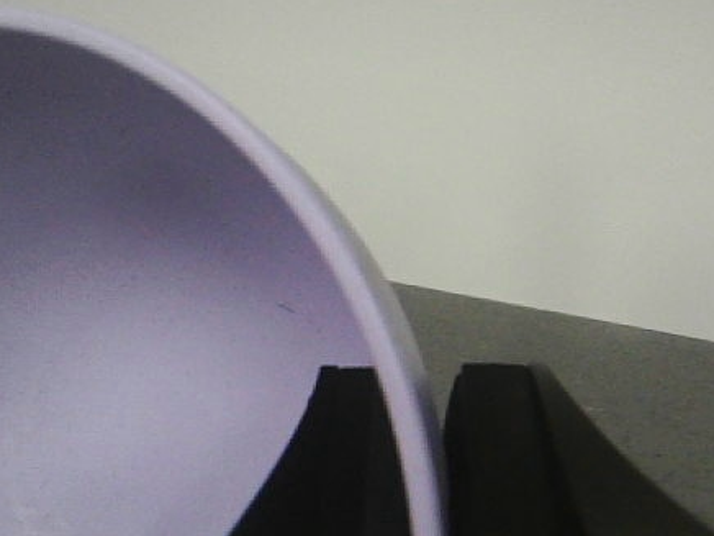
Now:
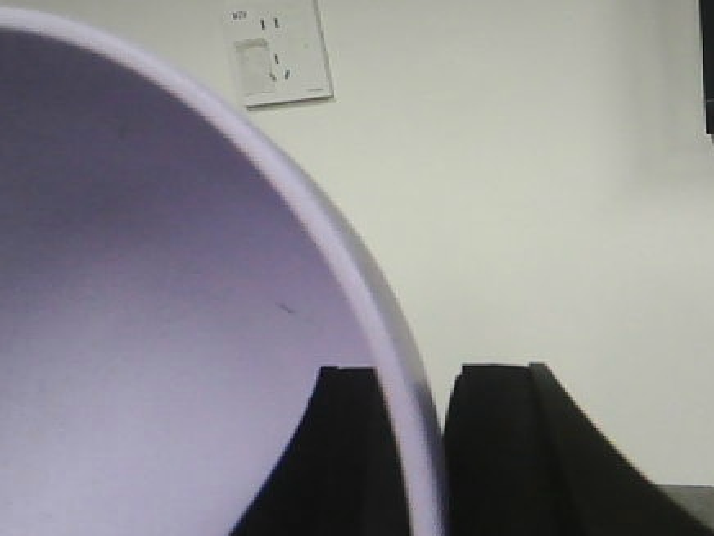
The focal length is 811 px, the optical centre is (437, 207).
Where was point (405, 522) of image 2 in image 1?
on the gripper
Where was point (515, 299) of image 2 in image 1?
[640, 155]
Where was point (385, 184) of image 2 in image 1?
[538, 26]
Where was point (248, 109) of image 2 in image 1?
out of view
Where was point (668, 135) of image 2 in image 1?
out of view
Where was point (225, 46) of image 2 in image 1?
out of view
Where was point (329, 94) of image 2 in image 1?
out of view
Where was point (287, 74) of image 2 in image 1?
out of view
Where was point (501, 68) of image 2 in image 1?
out of view
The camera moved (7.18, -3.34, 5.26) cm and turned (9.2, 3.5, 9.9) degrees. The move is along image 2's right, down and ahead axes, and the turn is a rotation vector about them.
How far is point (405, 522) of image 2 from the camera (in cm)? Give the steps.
In image 1: it moves with the camera, so can't triangulate
Depth: about 8.0 cm
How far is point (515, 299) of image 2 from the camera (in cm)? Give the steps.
In image 1: (640, 155)
Lens distortion: small
With the camera's turn undone = (640, 155) rotated by (-9.2, -3.5, -9.9) degrees = (588, 255)
Disparity in x = 588 - 515 = 73 px
Pixels from centre = 588 - 437 = 151 px
Depth = (focal length * move right - pixels from centre * move ahead) / disparity = (811 * 7.18 - 151 * 5.26) / 73 = (5822.98 - 794.26) / 73 = 5028.72 / 73 = 68.9 cm
